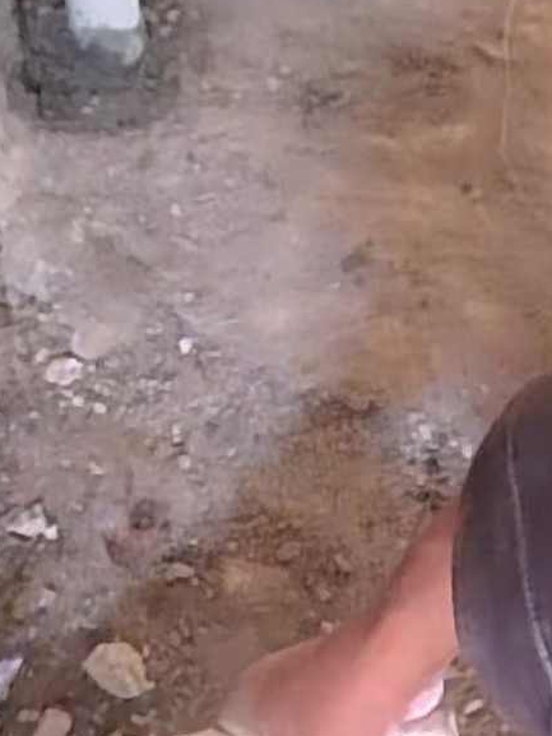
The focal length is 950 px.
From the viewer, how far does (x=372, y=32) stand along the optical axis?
2.956 ft

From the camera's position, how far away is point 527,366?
70.9 centimetres

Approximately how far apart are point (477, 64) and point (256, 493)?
0.47m

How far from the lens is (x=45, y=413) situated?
66.2 centimetres

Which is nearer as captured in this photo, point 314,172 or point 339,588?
point 339,588

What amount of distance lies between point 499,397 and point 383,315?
0.346ft

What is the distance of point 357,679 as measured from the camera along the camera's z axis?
0.43m

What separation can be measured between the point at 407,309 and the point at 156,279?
19.3cm

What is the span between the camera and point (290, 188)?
30.93 inches

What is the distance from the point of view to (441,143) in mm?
827

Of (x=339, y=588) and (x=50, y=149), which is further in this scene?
(x=50, y=149)

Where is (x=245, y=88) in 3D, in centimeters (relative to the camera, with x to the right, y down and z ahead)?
(-2.7, -25.4, 85.0)

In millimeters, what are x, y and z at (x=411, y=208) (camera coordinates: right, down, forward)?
(114, -135, 794)

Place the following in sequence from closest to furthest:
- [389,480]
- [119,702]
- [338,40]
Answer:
[119,702] < [389,480] < [338,40]

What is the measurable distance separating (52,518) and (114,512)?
40 millimetres

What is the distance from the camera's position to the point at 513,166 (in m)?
0.81

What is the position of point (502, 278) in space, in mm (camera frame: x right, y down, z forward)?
(180, -72, 748)

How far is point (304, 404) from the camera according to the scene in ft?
2.25

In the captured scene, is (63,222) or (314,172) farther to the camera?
(314,172)

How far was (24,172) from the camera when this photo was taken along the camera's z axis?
2.395ft

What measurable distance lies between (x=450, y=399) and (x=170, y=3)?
46.4 centimetres

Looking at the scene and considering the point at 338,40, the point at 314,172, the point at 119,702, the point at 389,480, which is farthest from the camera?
the point at 338,40

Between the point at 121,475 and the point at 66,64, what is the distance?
14.10 inches
